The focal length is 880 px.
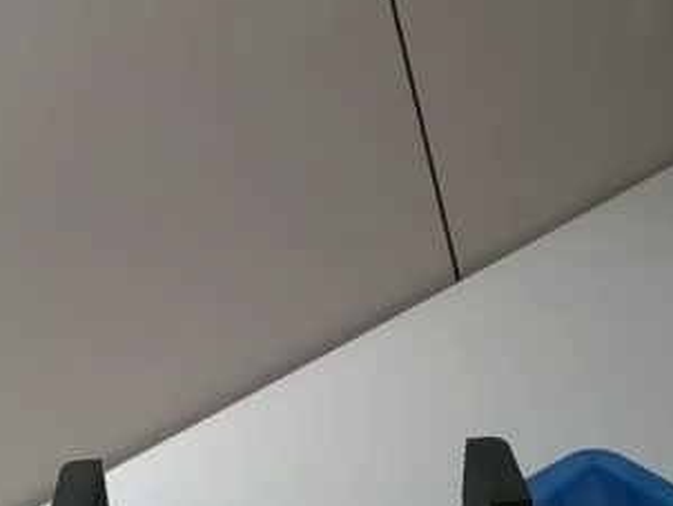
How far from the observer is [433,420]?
52.4 centimetres

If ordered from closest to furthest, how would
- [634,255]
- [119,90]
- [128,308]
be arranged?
[119,90], [128,308], [634,255]

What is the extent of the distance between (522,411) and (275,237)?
0.616 ft

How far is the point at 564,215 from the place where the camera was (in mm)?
721

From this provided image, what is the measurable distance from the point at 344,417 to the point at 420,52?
25.4cm

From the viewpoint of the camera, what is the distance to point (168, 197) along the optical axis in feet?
1.758

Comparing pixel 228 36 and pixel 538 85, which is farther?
pixel 538 85

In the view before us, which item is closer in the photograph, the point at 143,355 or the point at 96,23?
the point at 96,23

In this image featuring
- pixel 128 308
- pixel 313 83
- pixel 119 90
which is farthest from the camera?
pixel 313 83

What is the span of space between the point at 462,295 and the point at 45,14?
1.144 ft

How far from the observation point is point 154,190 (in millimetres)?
530

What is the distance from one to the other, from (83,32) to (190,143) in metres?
0.095

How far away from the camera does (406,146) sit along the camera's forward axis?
0.624m

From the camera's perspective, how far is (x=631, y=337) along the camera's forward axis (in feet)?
1.810

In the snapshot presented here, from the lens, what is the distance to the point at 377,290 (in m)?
0.639

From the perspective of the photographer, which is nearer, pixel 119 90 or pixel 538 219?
pixel 119 90

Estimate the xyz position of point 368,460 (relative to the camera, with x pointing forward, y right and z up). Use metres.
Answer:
(0.503, 0.016, -0.114)

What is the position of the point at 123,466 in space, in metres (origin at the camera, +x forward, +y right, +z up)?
(0.546, -0.133, -0.133)

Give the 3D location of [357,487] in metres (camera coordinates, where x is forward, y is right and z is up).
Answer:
(0.485, 0.010, -0.124)

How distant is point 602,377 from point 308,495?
0.180 meters

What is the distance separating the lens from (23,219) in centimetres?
49.0

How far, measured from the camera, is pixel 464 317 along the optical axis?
619 millimetres

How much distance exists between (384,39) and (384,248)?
0.147 meters
